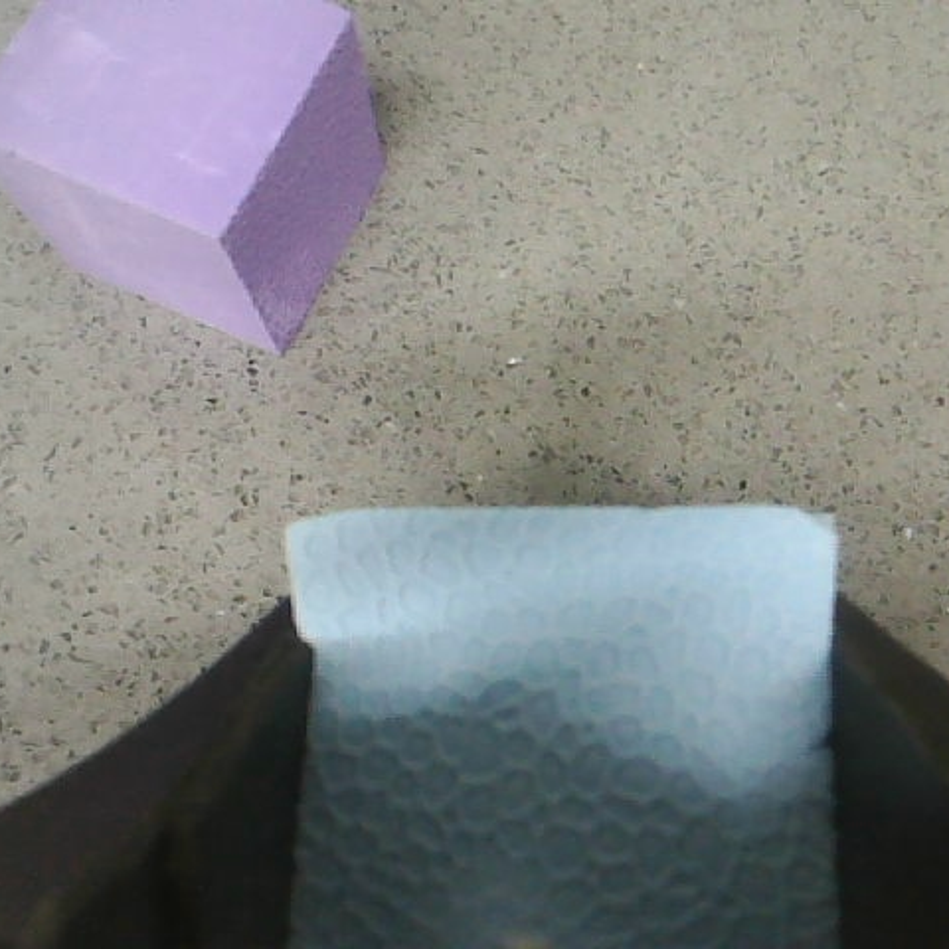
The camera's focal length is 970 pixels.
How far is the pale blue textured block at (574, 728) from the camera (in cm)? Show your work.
Actual span ≈ 5.2 cm
Opposite edges: (312, 730), (828, 727)
Span in pixels = sqrt((828 - 312)^2 + (730 - 727)^2) = 516 px
Distance = focal length * actual span / span in pixels = 970 * 5.2 / 516 = 9.8 cm
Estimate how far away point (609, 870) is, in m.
0.10
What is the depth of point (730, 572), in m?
0.10
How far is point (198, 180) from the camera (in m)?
0.19
